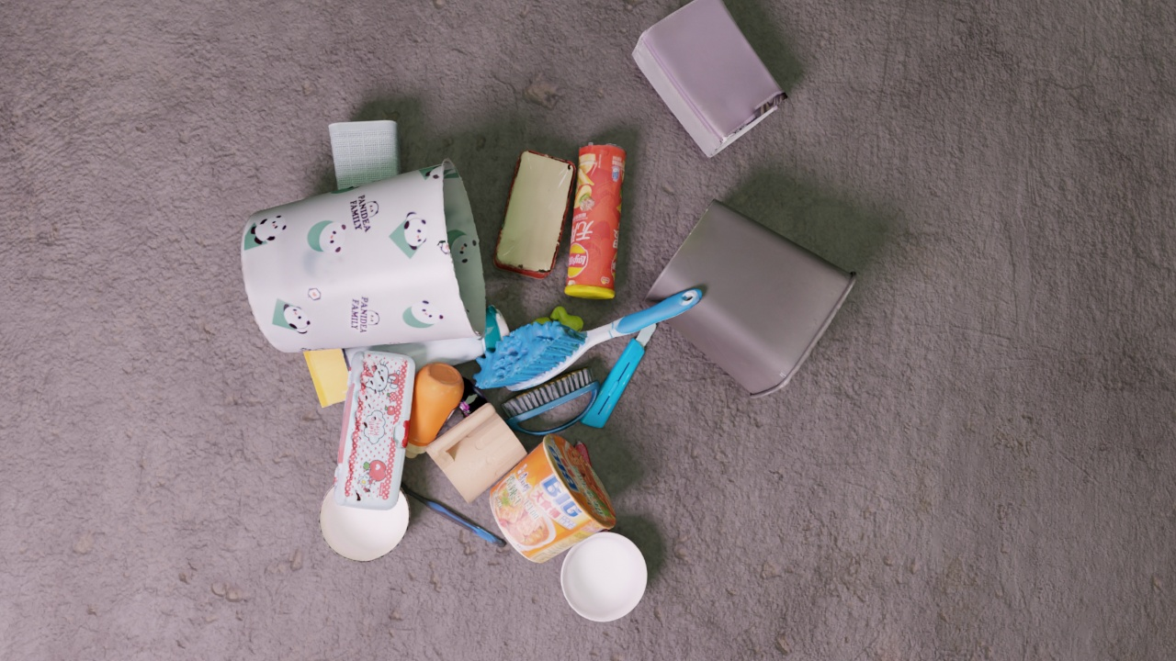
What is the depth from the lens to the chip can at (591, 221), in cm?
120.4
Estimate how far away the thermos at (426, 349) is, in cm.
114.8
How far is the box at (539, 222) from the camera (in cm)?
118.7
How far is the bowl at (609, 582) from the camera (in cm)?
116.5
